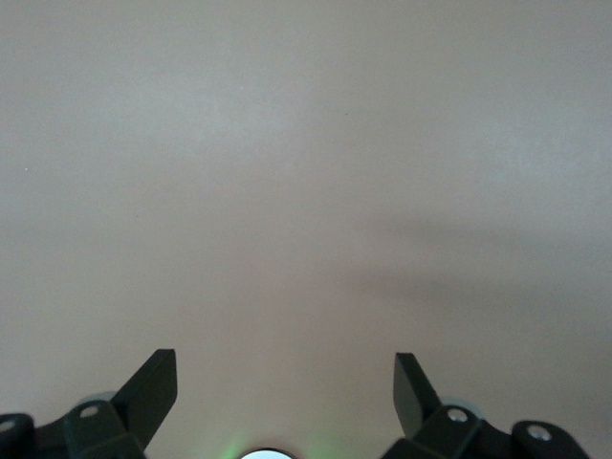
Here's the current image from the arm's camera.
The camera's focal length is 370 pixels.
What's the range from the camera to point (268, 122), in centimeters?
About 58.3 centimeters
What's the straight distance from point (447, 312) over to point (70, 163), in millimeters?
About 675 millimeters
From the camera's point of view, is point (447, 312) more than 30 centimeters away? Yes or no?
Yes
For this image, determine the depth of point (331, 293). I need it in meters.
About 0.628 meters
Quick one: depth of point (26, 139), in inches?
About 23.7 inches
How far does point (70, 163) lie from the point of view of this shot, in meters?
About 0.606 meters
